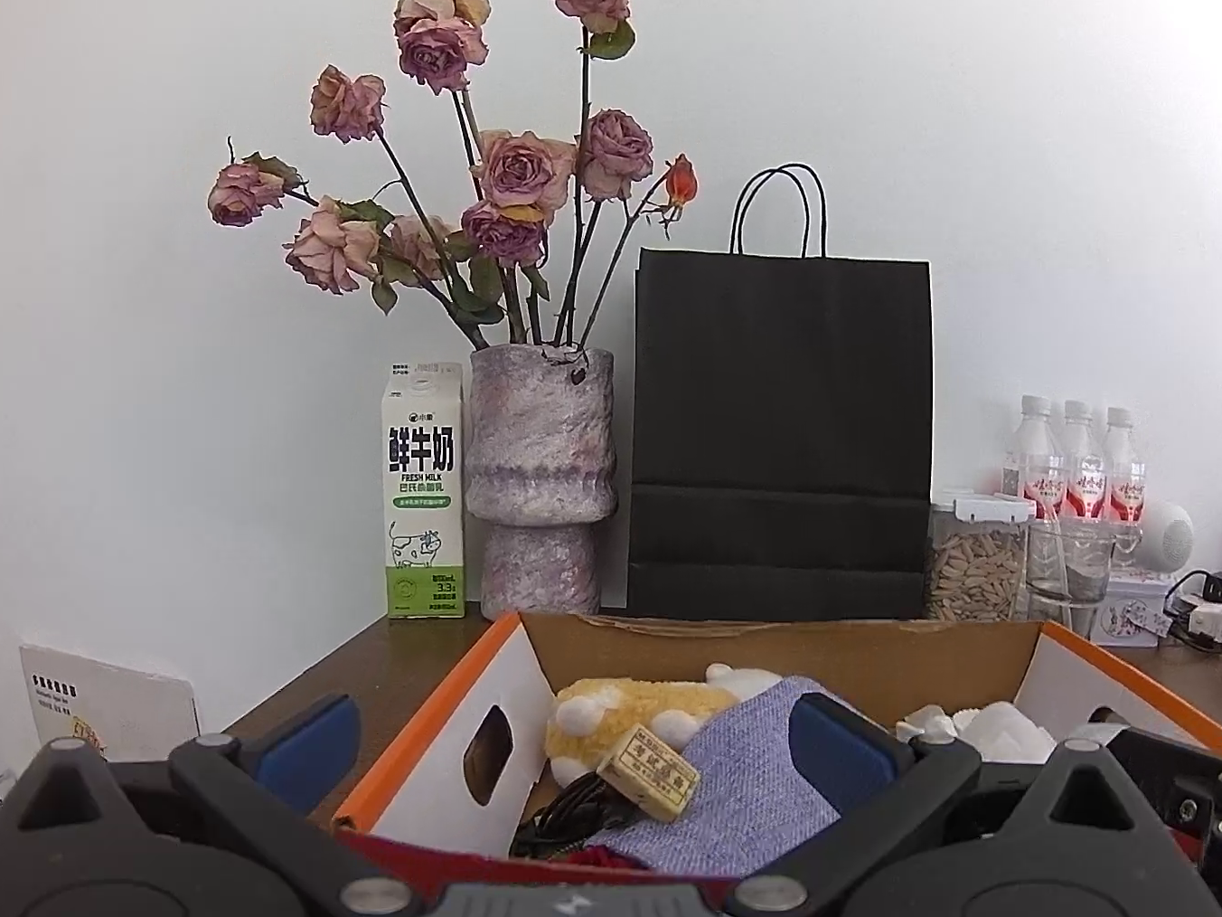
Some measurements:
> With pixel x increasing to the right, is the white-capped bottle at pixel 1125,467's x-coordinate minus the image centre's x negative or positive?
Positive
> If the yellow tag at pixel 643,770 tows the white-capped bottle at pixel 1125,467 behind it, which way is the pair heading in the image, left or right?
Left
